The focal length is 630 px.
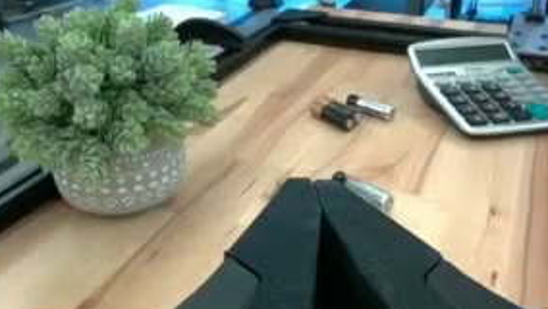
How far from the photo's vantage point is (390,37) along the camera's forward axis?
0.741 m

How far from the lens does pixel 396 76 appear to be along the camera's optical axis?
2.194 feet

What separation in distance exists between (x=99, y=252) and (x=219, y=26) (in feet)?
1.187

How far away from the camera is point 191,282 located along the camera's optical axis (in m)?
0.390

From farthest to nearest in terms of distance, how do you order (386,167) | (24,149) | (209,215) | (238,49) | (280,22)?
(280,22) → (238,49) → (386,167) → (209,215) → (24,149)

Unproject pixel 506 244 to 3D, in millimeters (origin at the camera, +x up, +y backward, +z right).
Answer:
(-58, -420, 153)

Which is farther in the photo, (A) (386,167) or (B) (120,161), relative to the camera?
(A) (386,167)

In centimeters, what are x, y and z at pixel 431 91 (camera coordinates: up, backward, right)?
(6.0, -58.6, 14.7)

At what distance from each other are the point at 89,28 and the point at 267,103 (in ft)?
0.814

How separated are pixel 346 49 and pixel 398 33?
6.6 centimetres

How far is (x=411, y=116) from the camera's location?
58.3 centimetres

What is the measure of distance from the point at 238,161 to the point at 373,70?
0.236 metres

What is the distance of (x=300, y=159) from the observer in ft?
1.697

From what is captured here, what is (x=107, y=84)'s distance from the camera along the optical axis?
1.272 feet

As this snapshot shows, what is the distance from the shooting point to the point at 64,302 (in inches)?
14.76

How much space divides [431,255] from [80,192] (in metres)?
0.380

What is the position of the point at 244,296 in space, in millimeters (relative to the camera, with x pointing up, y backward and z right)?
(-15, -67, -3)

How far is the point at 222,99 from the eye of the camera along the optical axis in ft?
2.027

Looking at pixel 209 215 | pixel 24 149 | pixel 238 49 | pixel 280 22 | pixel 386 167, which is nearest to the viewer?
pixel 24 149

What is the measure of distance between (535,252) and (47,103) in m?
0.323

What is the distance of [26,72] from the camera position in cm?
39.5

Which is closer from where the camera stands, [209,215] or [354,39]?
[209,215]
